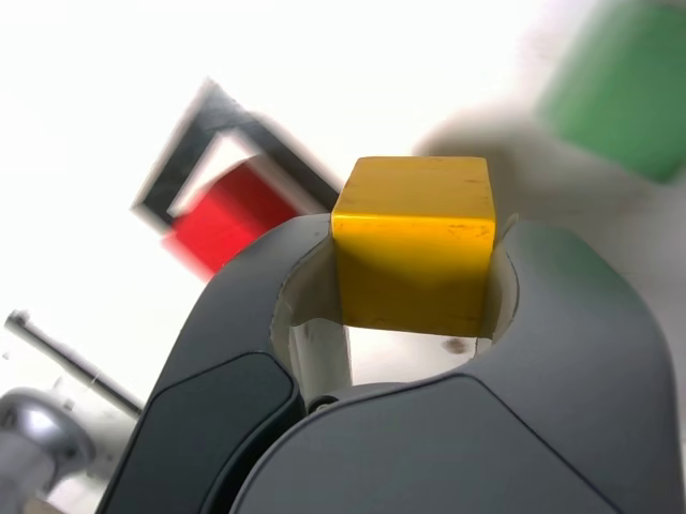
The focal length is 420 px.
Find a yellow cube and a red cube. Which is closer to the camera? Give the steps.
Yellow cube: at (415, 242), depth ~ 10.1 cm
Red cube: at (227, 212), depth ~ 17.7 cm
Depths: 10.1 < 17.7
Answer: yellow cube
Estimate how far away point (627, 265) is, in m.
0.184
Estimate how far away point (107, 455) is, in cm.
40.0
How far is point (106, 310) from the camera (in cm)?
29.2
